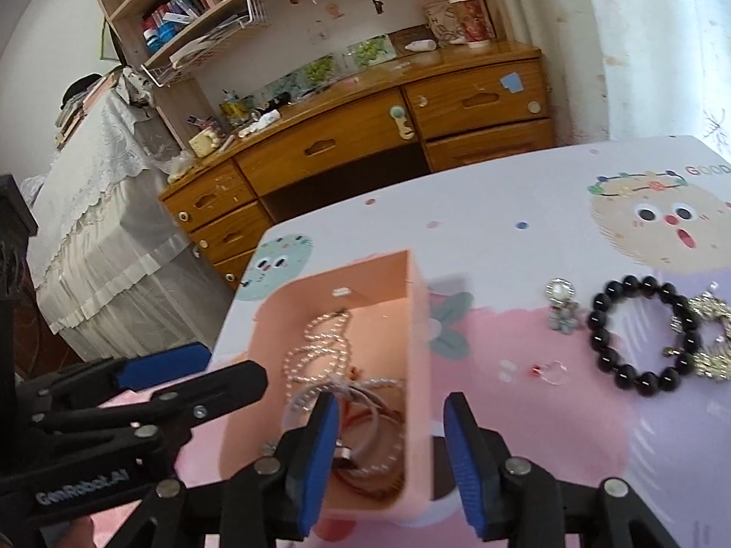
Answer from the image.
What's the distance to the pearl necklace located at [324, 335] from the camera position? 0.280 metres
